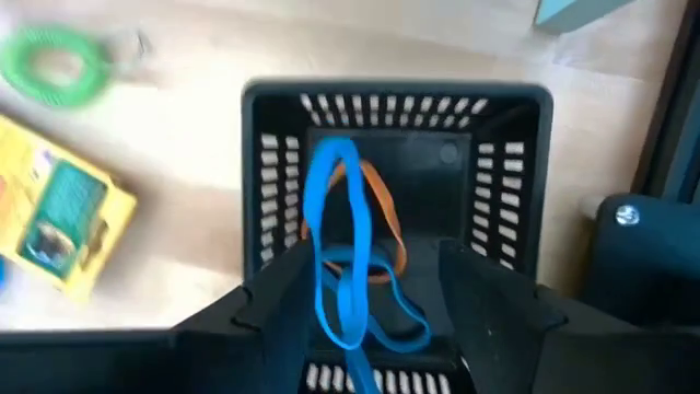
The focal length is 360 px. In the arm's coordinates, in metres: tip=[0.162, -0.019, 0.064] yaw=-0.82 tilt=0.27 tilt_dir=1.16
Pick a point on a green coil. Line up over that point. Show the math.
Green coil: at (33, 39)
Going straight down, the gripper lands at: (385, 218)
Gap right in the picture ≈ -0.189 m
Gap up in the picture ≈ 0.093 m
Picture right, in the arm's axes = (cos(yaw), sin(yaw)) = (cos(-0.82), sin(-0.82)) = (0.682, -0.731)
Picture up, in the arm's axes = (-sin(yaw), cos(yaw)) = (0.731, 0.682)
Move = gap right · picture right + gap up · picture up = -0.189 · (0.682, -0.731) + 0.093 · (0.731, 0.682) = (-0.061, 0.202) m
Goal = tip + move = (0.162, -0.019) + (-0.061, 0.202) = (0.101, 0.183) m
Distance to move = √((-0.061)² + 0.202²) = 0.211 m
Lined up before the move (within 0.02 m)? 0.211 ≥ 0.02, so no
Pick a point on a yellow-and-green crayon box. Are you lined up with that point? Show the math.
Yellow-and-green crayon box: at (67, 209)
Going straight down, the gripper lands at: (385, 218)
Gap right in the picture ≈ -0.169 m
Gap up in the picture ≈ 0.002 m
Picture right, in the arm's axes = (cos(yaw), sin(yaw)) = (cos(-0.82), sin(-0.82)) = (0.682, -0.731)
Picture up, in the arm's axes = (-sin(yaw), cos(yaw)) = (0.731, 0.682)
Move = gap right · picture right + gap up · picture up = -0.169 · (0.682, -0.731) + 0.002 · (0.731, 0.682) = (-0.114, 0.125) m
Goal = tip + move = (0.162, -0.019) + (-0.114, 0.125) = (0.048, 0.106) m
Distance to move = √((-0.114)² + 0.125²) = 0.169 m
Lined up (within 0.02 m)? 0.169 ≥ 0.02, so no
